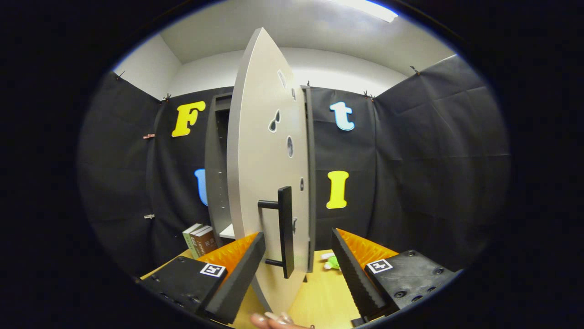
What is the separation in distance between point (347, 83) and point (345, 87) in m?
0.08

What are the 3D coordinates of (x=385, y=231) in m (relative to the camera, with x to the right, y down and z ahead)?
(0.730, 0.571, 0.960)

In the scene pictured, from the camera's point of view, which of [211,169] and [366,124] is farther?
[366,124]

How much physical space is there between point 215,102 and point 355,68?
1.61m

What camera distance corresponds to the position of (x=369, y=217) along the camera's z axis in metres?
1.09

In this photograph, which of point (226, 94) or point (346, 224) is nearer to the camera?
point (226, 94)

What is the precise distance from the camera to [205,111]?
2.900 feet

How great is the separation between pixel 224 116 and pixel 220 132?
0.296ft

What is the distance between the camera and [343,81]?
46.49 inches

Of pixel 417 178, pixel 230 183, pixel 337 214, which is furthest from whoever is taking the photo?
pixel 337 214

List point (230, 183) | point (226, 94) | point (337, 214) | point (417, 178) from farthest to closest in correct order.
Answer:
point (337, 214) → point (417, 178) → point (226, 94) → point (230, 183)

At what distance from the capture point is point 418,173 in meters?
0.73

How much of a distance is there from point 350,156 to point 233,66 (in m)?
1.48

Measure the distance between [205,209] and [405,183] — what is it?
138.8 cm

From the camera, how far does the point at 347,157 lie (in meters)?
1.11

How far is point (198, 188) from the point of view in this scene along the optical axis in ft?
2.79

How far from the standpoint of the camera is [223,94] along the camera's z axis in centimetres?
48.9

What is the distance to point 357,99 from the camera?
115.9 centimetres

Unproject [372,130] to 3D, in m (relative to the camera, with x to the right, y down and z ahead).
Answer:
(0.665, -0.405, 1.144)

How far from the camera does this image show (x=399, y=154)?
914mm

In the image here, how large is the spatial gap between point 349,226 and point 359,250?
113.9cm

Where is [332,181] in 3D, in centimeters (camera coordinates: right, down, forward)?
(27.4, 9.1, 108.5)
